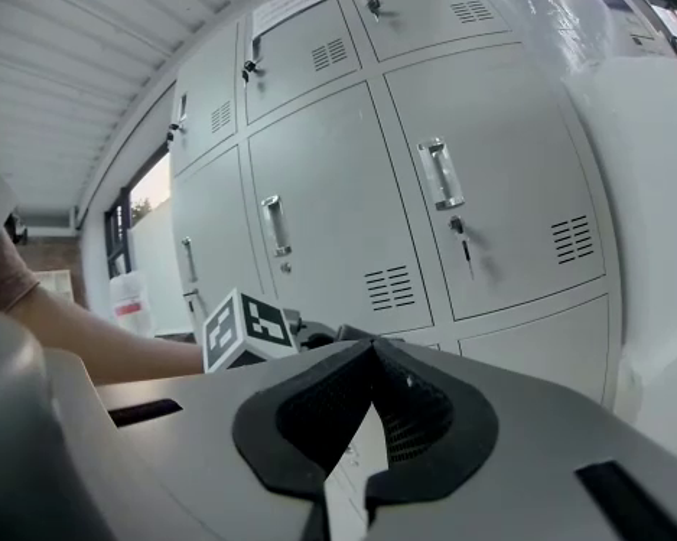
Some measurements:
Prompt: is the spot at pixel [495, 312] further away than 20 centimeters from cam
Answer yes or no.
Response: Yes

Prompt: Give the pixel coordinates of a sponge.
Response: I can't tell, because I don't see any sponge.

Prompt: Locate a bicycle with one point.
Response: The camera can't see the bicycle from here.

